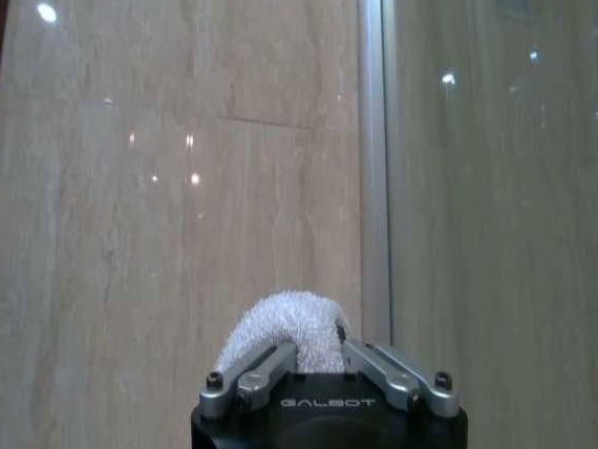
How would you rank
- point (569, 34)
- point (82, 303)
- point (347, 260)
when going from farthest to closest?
point (569, 34) → point (347, 260) → point (82, 303)

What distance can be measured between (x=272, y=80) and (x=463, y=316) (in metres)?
0.420

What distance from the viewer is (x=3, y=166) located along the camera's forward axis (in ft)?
1.467

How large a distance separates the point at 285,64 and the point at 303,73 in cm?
3.1

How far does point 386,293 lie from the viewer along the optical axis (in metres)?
0.495

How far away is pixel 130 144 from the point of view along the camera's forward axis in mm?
482

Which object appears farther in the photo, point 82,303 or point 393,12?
point 393,12

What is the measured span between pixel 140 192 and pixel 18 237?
15.4 cm

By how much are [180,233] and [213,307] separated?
0.091 m

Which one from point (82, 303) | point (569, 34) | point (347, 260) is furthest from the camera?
point (569, 34)

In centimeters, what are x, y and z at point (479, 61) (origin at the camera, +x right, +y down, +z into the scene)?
(33.8, -22.9, 62.8)

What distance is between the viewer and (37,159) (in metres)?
0.456

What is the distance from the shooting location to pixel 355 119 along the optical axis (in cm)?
56.0

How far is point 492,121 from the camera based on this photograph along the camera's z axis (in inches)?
24.19

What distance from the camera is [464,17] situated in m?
0.630

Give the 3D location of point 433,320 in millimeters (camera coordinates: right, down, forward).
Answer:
(213, 114, 534)

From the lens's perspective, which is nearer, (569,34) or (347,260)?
(347,260)

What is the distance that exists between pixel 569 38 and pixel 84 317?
971mm

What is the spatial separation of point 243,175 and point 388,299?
0.255 meters

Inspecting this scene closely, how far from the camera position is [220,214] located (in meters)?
0.494

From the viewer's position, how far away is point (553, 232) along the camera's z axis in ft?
2.007

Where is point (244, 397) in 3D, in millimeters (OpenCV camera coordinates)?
(-20, 48, 126)
